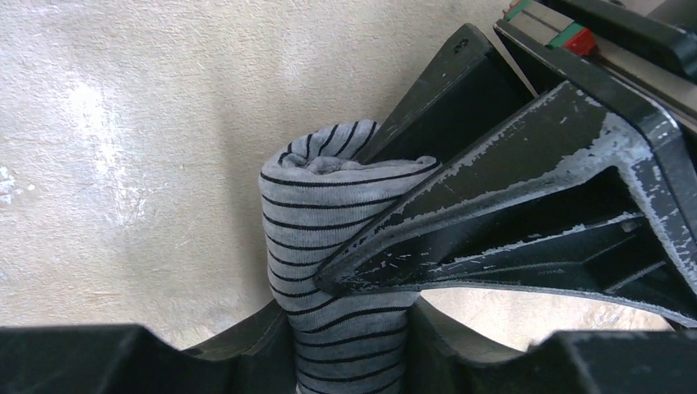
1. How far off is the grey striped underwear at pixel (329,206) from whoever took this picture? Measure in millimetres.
95 millimetres
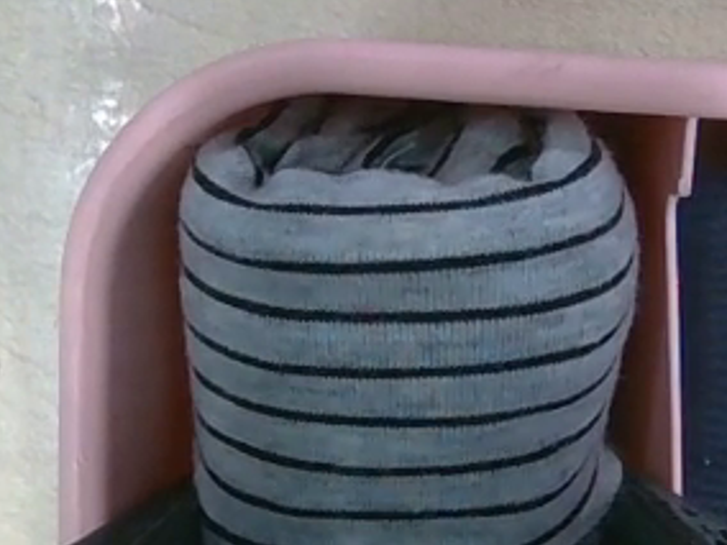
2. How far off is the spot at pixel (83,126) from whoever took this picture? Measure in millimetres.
204 millimetres
